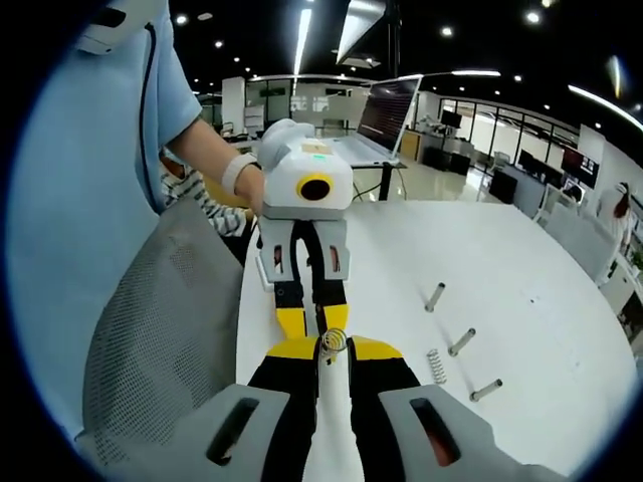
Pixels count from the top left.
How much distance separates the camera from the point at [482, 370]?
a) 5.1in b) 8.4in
b) 8.4in
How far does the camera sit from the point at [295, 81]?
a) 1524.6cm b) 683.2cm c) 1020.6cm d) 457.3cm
d) 457.3cm
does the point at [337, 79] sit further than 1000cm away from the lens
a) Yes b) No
b) No
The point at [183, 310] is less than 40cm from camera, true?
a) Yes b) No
a) Yes
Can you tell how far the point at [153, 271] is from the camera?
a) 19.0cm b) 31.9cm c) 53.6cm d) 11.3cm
a) 19.0cm
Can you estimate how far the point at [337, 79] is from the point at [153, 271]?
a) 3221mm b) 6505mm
b) 6505mm
